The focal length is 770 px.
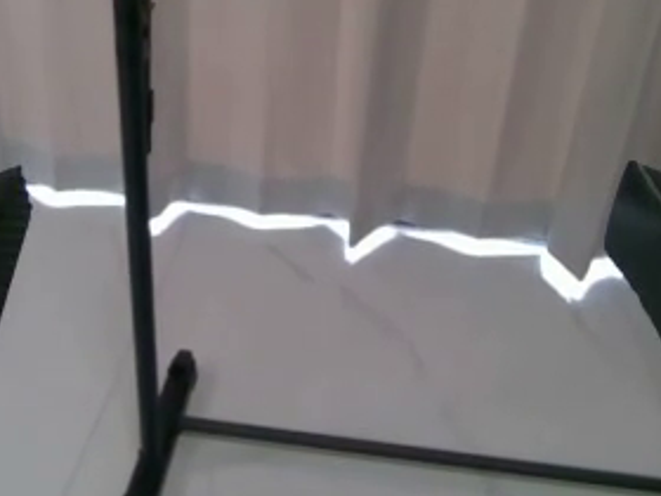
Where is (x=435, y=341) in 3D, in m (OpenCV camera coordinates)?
(0.162, 0.145, 1.231)

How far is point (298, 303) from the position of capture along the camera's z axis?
1268mm

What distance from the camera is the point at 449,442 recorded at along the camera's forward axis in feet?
3.511

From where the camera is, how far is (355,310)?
1.267 metres

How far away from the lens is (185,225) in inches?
54.37

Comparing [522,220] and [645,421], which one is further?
[522,220]

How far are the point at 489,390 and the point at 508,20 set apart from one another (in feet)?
1.813

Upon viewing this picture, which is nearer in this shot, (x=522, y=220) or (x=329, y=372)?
(x=329, y=372)

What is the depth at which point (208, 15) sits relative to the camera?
118.6 centimetres

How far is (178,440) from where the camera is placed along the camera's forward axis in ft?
3.328

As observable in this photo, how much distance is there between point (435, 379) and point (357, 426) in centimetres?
15.6

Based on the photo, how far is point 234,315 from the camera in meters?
1.224

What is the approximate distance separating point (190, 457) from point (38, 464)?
7.52 inches

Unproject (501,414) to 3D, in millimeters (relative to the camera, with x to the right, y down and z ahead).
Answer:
(239, 234, 1121)

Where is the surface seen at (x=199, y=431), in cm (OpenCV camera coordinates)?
(-17.6, 24.5, 102.9)

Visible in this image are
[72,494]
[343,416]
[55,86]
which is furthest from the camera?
[55,86]

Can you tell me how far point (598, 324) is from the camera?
4.266 feet

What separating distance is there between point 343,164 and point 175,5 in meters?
0.380

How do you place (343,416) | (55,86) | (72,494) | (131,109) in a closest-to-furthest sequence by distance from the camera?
(131,109), (72,494), (343,416), (55,86)

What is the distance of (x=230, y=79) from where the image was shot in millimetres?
1243

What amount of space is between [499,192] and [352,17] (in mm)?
392

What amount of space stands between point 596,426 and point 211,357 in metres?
0.554

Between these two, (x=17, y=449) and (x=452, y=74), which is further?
(x=452, y=74)
